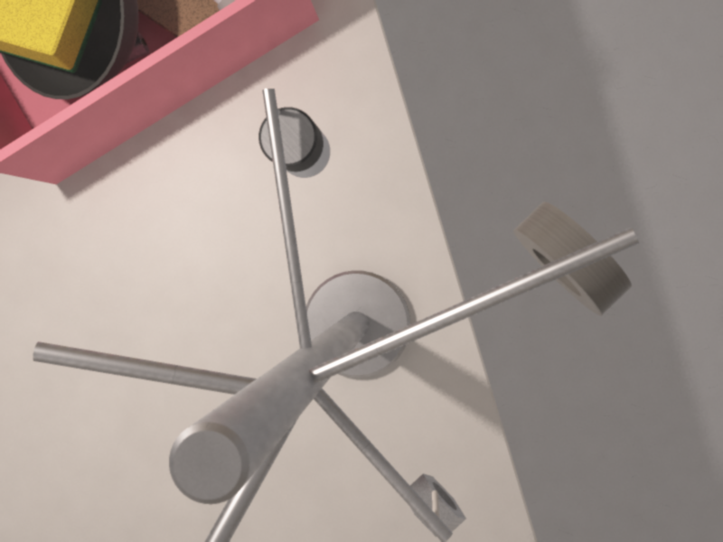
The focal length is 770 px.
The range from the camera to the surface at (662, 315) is 54 inches.
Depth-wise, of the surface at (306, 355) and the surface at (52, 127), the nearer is the surface at (306, 355).
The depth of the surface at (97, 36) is 28 inches.
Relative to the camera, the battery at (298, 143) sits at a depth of 17 inches.
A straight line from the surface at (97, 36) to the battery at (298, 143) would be 15 inches long.
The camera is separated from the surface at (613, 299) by 14 inches.
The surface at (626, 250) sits 54 inches from the camera.
